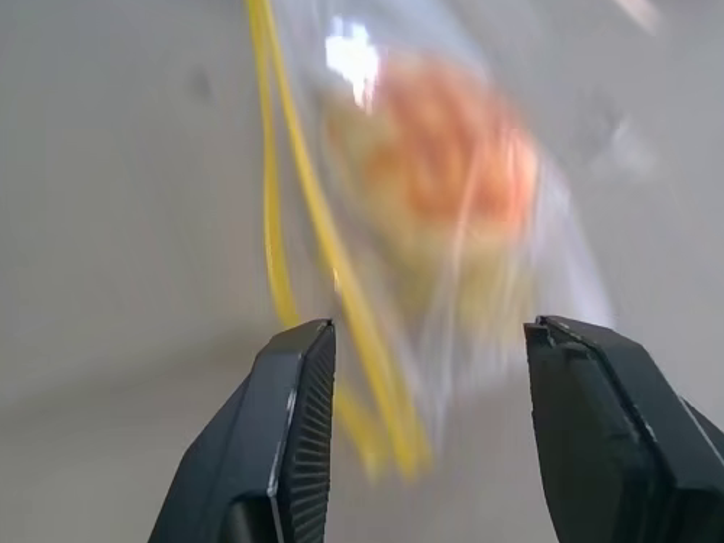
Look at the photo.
The spot at pixel (x=322, y=435) is at a depth of 8.0 centimeters.
The spot at pixel (x=299, y=426) is at a depth of 6.9 centimeters.
The spot at pixel (x=553, y=396) is at a depth of 8.0 centimeters.
The spot at pixel (x=619, y=430) is at a depth of 6.3 centimeters.
The spot at pixel (x=689, y=471) is at a depth of 5.8 centimeters.
The spot at pixel (x=194, y=469) is at a depth of 6.3 centimeters.
The camera sees the spot at pixel (x=605, y=116) at a depth of 32.2 centimeters.
